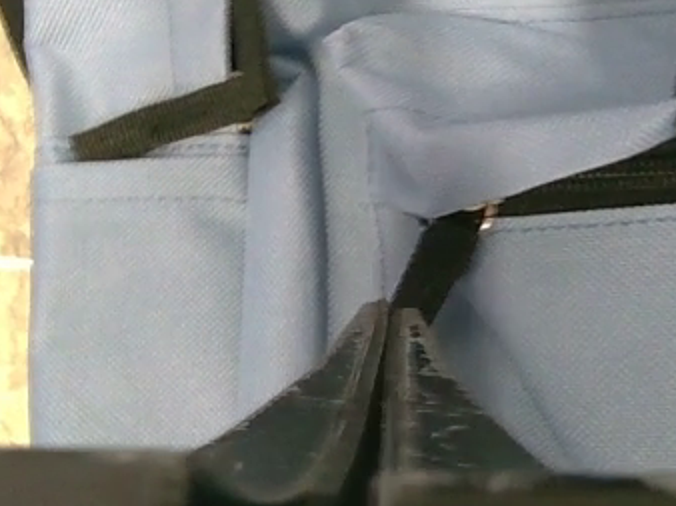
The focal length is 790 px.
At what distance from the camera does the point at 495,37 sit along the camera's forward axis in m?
0.168

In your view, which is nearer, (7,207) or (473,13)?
(473,13)

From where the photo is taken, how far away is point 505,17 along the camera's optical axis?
0.170 m

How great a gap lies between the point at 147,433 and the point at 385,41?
10.3 cm

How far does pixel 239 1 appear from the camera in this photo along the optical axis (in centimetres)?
17.3

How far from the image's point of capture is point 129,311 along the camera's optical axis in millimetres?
187

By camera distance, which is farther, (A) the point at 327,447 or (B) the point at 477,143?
(B) the point at 477,143

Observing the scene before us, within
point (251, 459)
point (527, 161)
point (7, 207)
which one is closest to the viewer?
point (251, 459)

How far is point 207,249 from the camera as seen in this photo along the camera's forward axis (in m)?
0.182

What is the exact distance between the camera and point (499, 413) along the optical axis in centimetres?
15.7

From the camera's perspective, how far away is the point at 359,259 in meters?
0.170

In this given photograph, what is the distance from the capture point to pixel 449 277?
150mm

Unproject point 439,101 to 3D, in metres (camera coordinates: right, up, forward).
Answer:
(0.021, 0.031, 0.160)

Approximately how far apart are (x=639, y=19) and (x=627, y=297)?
0.064 metres

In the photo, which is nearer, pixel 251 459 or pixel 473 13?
pixel 251 459

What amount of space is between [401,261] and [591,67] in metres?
0.059

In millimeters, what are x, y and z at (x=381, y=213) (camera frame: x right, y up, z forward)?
(9, 9, 167)

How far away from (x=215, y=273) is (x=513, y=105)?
76 millimetres

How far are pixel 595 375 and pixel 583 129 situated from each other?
4.8cm

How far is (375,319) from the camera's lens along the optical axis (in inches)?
5.35

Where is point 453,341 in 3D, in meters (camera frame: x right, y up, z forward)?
(0.024, -0.018, 0.159)

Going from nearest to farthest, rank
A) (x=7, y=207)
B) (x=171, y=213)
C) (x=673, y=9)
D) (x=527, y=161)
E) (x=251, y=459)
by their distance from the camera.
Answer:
(x=251, y=459) → (x=527, y=161) → (x=673, y=9) → (x=171, y=213) → (x=7, y=207)
